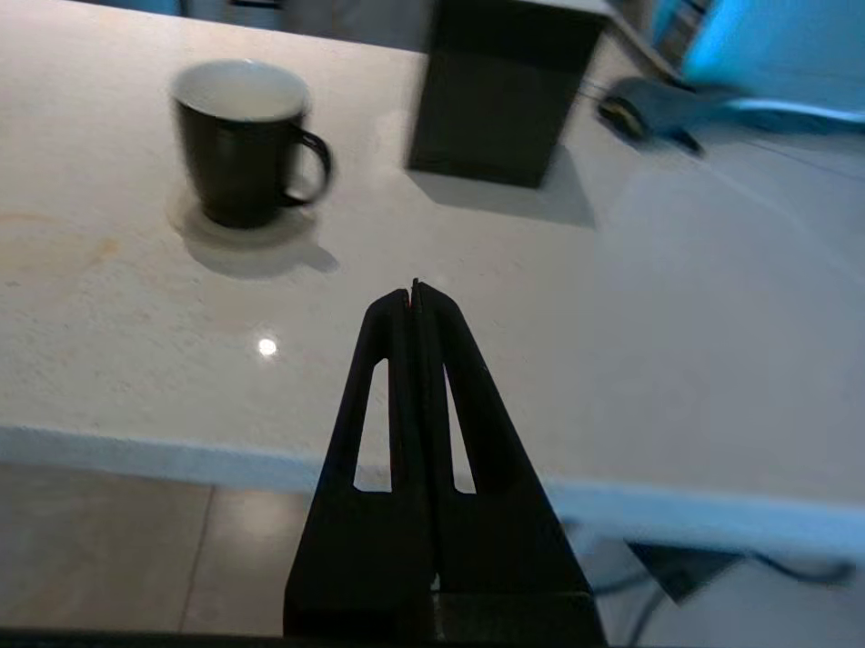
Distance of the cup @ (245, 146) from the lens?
I'd estimate 0.357 m.
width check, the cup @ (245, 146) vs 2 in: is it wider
Yep
